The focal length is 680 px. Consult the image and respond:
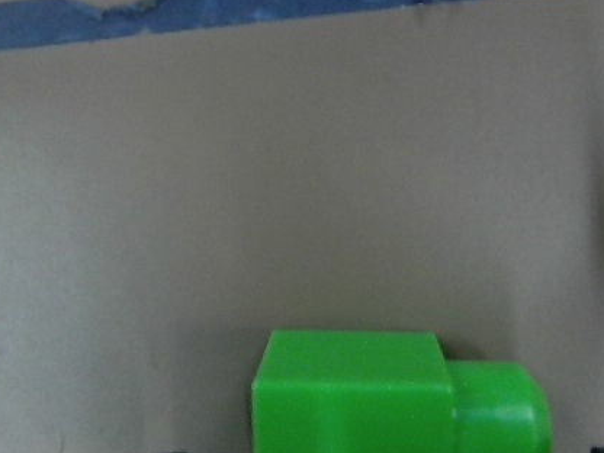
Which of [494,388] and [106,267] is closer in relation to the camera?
[494,388]

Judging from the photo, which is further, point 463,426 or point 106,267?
point 106,267

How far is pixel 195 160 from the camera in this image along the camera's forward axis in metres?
0.153

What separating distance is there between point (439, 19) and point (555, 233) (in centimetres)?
5.4

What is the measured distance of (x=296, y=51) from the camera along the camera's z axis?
14.7 centimetres

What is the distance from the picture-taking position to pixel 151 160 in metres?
0.154

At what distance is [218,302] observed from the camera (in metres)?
0.158

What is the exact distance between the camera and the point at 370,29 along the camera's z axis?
14.5 cm

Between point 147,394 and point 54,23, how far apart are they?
8.7 centimetres

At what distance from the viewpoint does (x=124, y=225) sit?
0.157m

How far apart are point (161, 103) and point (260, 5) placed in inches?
1.20

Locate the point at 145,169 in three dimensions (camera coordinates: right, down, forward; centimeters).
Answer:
(-3.5, -1.3, 15.4)

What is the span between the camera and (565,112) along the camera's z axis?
0.144m

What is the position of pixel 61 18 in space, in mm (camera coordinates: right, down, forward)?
(-52, -45, 150)

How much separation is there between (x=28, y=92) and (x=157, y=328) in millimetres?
61

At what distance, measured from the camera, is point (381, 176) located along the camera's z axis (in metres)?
0.150

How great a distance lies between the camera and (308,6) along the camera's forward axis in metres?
0.145

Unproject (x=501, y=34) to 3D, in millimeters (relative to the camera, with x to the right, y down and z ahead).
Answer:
(43, -41, 142)

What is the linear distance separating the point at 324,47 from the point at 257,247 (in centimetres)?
4.7

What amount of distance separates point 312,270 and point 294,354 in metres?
0.022
